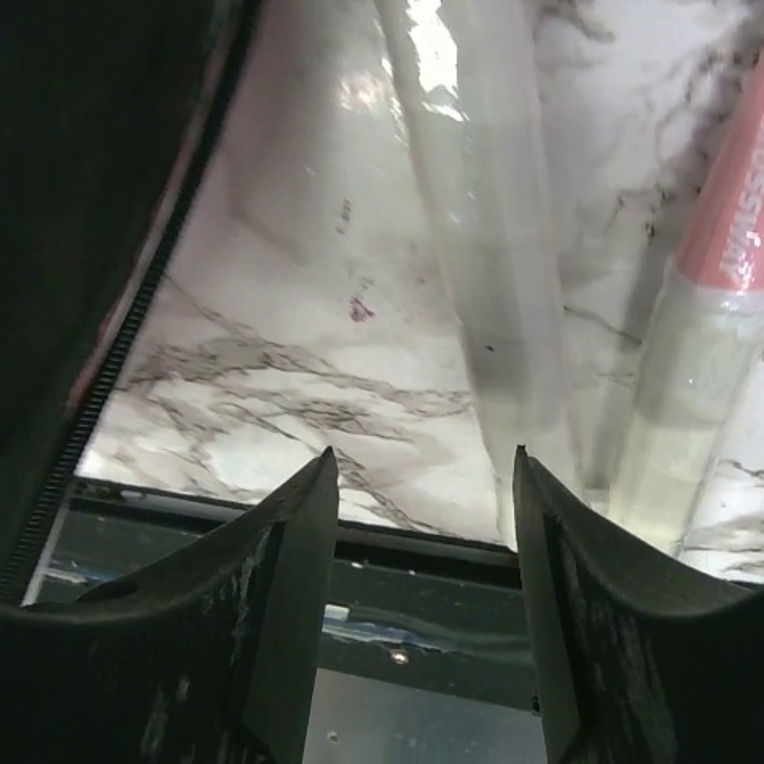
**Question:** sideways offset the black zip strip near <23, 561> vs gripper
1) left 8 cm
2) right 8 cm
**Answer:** 1

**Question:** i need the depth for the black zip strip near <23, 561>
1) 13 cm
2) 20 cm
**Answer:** 1

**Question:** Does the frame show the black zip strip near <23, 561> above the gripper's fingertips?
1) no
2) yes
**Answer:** 1

